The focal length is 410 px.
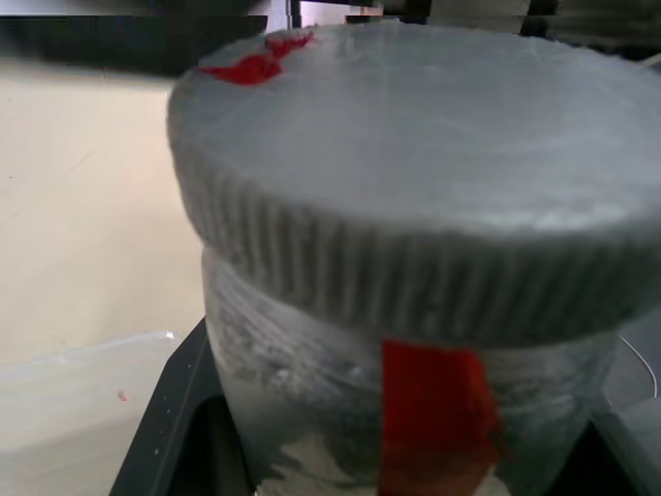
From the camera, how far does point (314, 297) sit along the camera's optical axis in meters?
0.055

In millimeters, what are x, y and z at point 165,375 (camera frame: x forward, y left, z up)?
(66, 27, -21)

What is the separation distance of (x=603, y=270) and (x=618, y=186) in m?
0.013

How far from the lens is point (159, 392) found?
2.48 inches

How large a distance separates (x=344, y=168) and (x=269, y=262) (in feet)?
0.054

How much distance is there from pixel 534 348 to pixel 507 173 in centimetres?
2.4

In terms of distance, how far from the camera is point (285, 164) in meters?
0.056

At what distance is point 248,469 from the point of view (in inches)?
2.60

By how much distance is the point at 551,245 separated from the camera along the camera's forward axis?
49 mm

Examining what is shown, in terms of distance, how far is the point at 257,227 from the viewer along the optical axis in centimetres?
5.5

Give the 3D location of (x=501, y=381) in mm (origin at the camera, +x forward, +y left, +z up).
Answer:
(55, -23, -18)

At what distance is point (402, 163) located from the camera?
0.056 metres

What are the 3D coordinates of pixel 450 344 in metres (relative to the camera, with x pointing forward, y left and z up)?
(0.054, -0.016, -0.013)

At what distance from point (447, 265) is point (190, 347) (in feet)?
0.152

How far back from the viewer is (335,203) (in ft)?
0.163

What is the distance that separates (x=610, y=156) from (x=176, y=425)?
0.076m

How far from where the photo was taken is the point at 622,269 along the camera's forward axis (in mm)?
52

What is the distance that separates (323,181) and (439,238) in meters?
0.016
